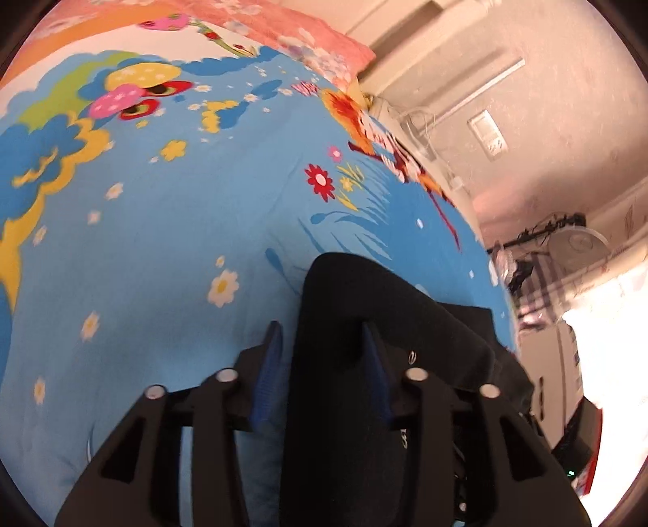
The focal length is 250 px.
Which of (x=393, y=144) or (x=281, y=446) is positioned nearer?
(x=281, y=446)

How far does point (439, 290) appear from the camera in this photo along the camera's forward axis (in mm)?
270

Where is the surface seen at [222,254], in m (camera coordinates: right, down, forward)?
(-0.057, -0.007, 0.133)

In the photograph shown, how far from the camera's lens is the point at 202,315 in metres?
0.11

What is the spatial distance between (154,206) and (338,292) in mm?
116

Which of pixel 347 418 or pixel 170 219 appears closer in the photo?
pixel 347 418

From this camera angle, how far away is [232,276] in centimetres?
13.1

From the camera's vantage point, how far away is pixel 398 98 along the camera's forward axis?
2.084 ft

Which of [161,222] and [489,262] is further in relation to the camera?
[489,262]

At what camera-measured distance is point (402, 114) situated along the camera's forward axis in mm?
628

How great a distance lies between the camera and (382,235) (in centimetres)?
23.5

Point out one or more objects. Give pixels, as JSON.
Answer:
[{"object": "fan", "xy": [579, 243]}]

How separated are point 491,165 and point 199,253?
949 mm

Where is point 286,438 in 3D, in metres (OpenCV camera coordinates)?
(-0.019, 0.086, 0.103)

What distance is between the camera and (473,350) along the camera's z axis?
18.6 cm

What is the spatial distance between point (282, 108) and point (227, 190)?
146 mm

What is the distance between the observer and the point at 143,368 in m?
0.09

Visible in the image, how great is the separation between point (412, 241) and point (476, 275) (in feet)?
0.75
